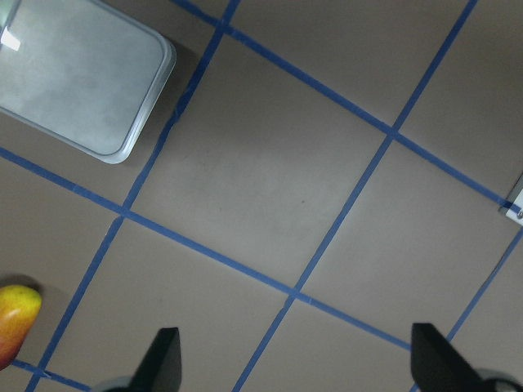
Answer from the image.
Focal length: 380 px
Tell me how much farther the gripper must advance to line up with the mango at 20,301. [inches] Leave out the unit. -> 9.4
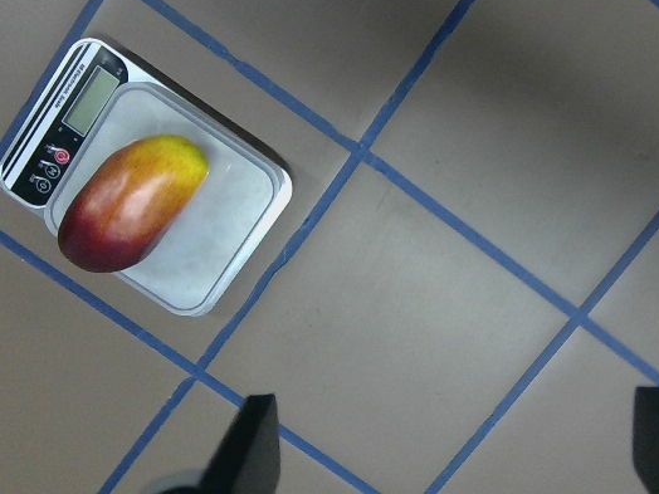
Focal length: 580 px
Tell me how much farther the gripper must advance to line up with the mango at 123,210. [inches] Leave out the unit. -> 9.6
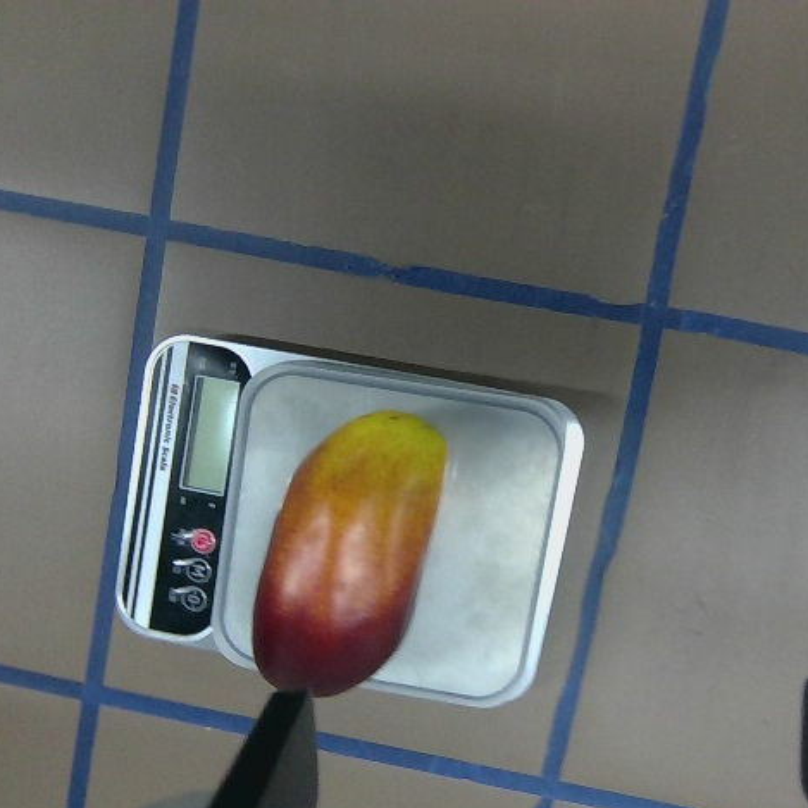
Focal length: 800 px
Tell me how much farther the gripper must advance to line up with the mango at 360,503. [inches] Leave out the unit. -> 5.8
